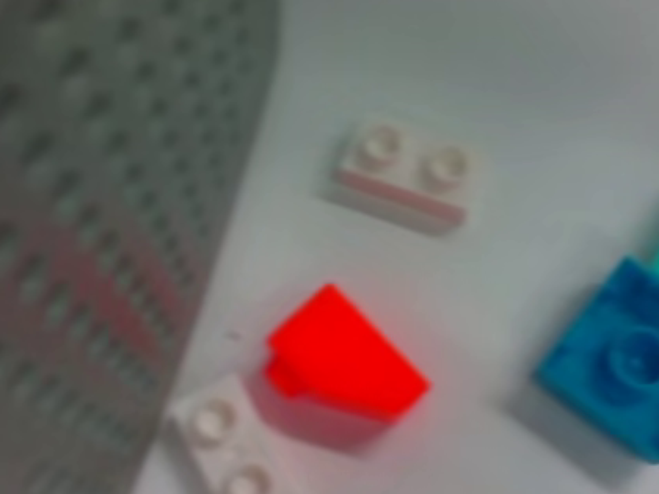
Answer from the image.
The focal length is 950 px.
Along the viewing direction, how far away is point column 642, row 154, in inches? Round it. Answer: About 9 inches
Measure the straight-line distance from point column 642, row 154 to point column 22, row 52. (Unit: inches) Round it. Answer: About 7 inches
What distance is point column 433, row 87 from the camera at, in inches? Round it. Answer: About 9 inches
